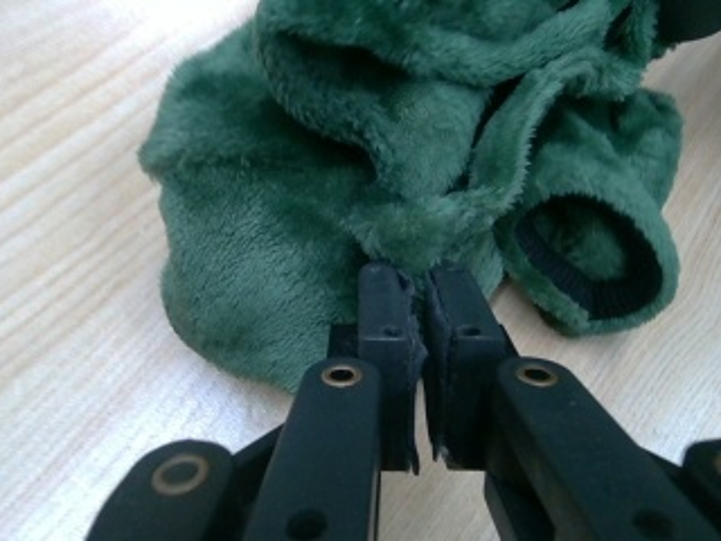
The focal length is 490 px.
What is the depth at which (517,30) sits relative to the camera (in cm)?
11.9

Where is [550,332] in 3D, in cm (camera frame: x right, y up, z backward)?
(6.0, -2.0, -15.4)

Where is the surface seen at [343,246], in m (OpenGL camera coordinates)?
(-0.003, 0.005, -0.099)

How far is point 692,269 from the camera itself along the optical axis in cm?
16.9

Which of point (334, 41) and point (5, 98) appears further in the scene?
point (5, 98)

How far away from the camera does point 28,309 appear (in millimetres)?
140

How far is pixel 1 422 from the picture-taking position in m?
0.128

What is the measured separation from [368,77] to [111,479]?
0.120 meters

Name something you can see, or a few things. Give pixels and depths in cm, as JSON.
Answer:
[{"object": "green fleece garment", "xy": [413, 170], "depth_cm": 10.9}]

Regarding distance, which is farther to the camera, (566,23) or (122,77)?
(122,77)

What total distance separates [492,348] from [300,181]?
0.193 feet

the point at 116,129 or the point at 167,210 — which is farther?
the point at 116,129

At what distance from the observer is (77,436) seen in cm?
12.9

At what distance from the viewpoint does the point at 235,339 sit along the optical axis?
0.114 meters

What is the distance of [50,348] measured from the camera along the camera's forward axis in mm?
137

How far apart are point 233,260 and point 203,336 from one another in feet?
0.067

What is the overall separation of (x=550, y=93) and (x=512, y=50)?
0.046 feet

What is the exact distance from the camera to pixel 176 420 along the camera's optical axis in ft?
0.437
